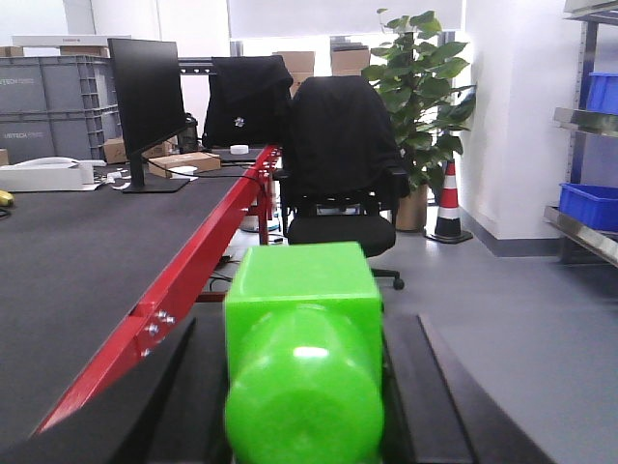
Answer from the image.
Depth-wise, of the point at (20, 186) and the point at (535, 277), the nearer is the point at (20, 186).
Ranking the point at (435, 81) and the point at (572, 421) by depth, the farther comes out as the point at (435, 81).
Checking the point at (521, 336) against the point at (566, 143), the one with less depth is the point at (521, 336).
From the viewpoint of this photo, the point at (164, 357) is 0.3 feet away.
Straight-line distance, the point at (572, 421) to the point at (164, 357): 5.9 feet.
